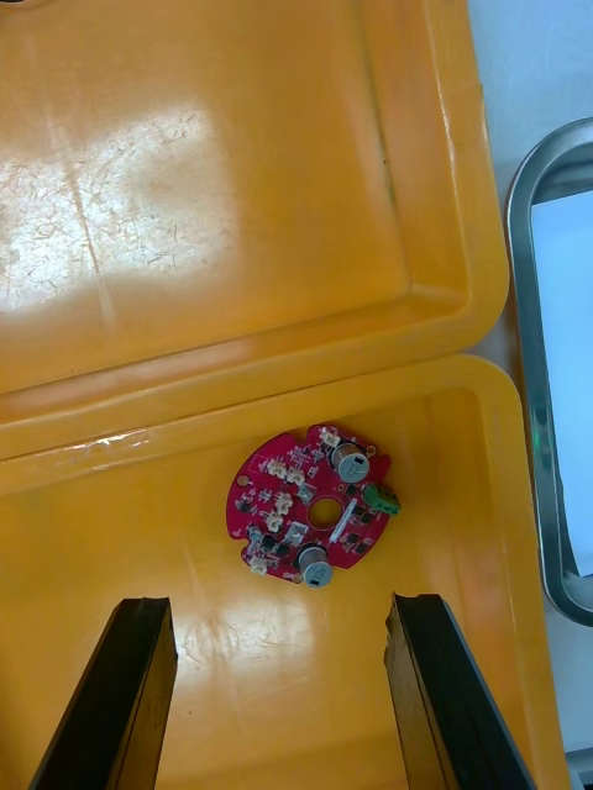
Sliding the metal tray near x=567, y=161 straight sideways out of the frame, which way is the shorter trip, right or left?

right

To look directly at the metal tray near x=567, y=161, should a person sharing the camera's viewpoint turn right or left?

right

